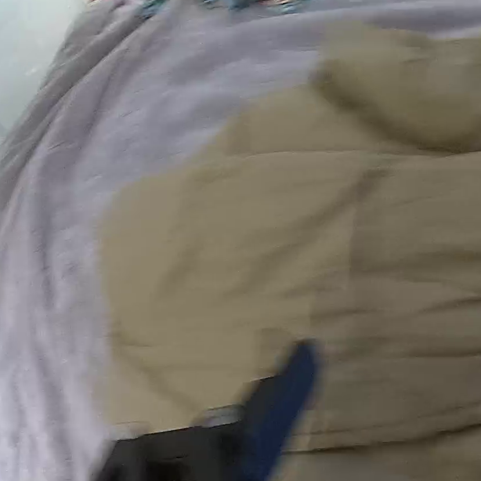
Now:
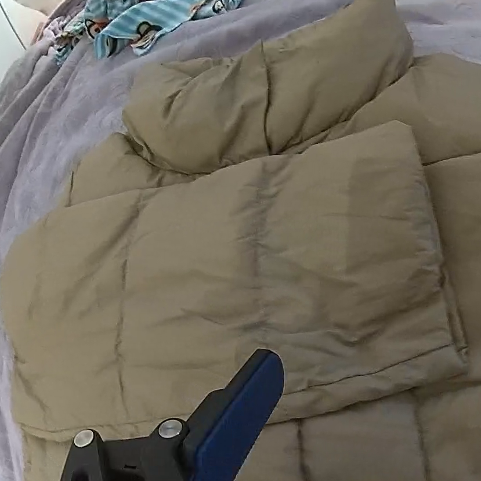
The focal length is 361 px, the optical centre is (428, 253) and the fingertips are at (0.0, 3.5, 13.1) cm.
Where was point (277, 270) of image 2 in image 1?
out of view
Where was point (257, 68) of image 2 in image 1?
out of view
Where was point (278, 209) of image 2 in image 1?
out of view
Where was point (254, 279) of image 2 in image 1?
out of view
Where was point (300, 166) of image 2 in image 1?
out of view
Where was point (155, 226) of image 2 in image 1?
[419, 197]
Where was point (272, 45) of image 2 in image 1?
out of view
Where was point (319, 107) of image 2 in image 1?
out of view
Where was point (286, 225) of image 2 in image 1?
out of view
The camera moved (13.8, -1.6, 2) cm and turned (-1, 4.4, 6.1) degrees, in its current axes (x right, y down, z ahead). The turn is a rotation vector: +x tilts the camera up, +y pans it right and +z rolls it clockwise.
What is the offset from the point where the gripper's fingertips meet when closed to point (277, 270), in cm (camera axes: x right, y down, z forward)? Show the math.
Match in image 1: out of view, so can't triangulate
Estimated depth ≈ 16.3 cm
Right of the camera ≈ -7.3 cm
Down from the camera ≈ 0.8 cm
Offset = (right, down, depth) - fingertips = (-7.3, 0.8, 16.3) - (0.0, 3.5, 13.1) = (-7.3, -2.7, 3.2) cm
Between the fingers? no
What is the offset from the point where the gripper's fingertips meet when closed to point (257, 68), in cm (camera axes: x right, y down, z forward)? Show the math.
Match in image 1: out of view, so can't triangulate
Estimated depth ≈ 20.2 cm
Right of the camera ≈ -11.6 cm
Down from the camera ≈ -12.6 cm
Offset = (right, down, depth) - fingertips = (-11.6, -12.6, 20.2) - (0.0, 3.5, 13.1) = (-11.6, -16.1, 7.1) cm
Between the fingers? no
